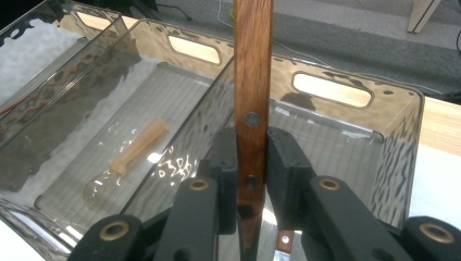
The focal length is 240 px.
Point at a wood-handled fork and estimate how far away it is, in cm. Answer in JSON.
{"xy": [252, 65], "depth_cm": 8.3}
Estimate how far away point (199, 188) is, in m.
0.069
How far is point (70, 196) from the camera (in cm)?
27.4
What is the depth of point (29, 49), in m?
0.371
